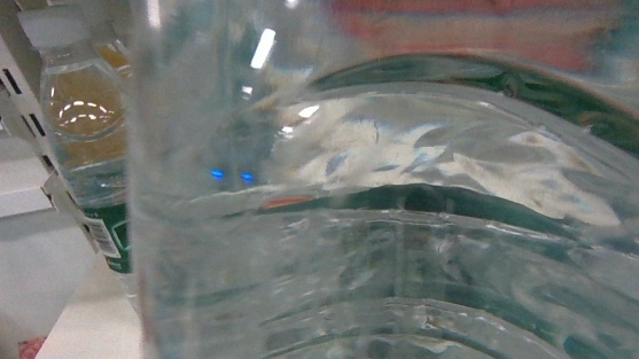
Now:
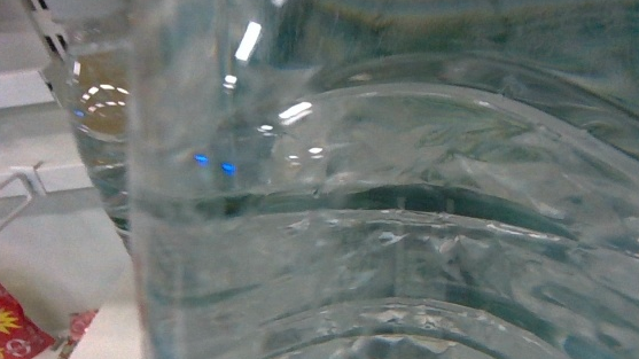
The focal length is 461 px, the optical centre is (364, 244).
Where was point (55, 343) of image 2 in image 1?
out of view
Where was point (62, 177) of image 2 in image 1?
[13, 202]
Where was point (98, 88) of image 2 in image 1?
[70, 104]
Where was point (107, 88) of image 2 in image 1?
[77, 104]
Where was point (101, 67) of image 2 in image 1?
[73, 83]
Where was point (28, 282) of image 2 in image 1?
out of view
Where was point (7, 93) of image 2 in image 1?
out of view
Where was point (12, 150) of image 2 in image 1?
out of view
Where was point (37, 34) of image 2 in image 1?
out of view
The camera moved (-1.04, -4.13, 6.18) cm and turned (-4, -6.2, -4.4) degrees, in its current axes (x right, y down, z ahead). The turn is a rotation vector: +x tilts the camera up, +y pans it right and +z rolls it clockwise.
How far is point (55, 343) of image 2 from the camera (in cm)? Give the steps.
Match in image 1: out of view, so can't triangulate
Depth by eye: about 67.2 cm
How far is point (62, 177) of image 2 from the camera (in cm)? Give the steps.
Match in image 1: (13, 202)
Lens distortion: small
Without the rotation = (13, 202) rotated by (4, 6.2, 4.4) degrees = (88, 150)
Shift in y = 150 - 177 = -27 px
Pixels from centre = 150 - 244 = -94 px
Depth = (focal length * move down - pixels from centre * move ahead) / shift = (461 * (-4.13) - (-94) * 6.18) / (-27) = (-1903.93 - (-580.92)) / (-27) = -1323.01 / (-27) = 49.0 cm
